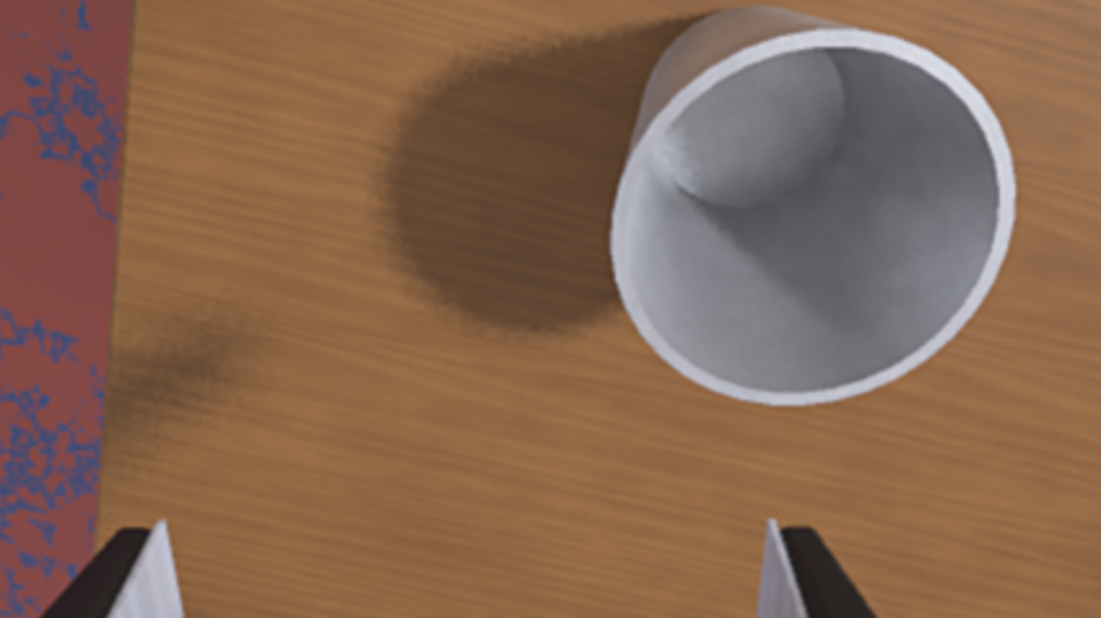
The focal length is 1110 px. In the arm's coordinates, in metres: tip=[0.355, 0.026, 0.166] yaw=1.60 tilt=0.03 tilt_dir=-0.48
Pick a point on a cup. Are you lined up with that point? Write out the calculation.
Cup: at (806, 206)
Going straight down, the gripper lands at: (509, 168)
Offset right in the picture: about 0.082 m
Offset up in the picture: about -0.005 m
Picture right, in the arm's axes = (cos(yaw), sin(yaw)) = (cos(1.60), sin(1.60)) = (-0.029, 1.000)
Picture up, in the arm's axes = (-sin(yaw), cos(yaw)) = (-1.000, -0.029)
Move = offset right * picture right + offset up * picture up = 0.082 * (-0.029, 1.000) + (-0.005) * (-1.000, -0.029) = (0.003, 0.082) m
Goal = tip + move = (0.355, 0.026) + (0.003, 0.082) = (0.358, 0.108) m
Distance to move = sqrt(0.003^2 + 0.082^2) = 0.082 m
Lined up (within 0.02 m)? 0.082 >= 0.02, so no
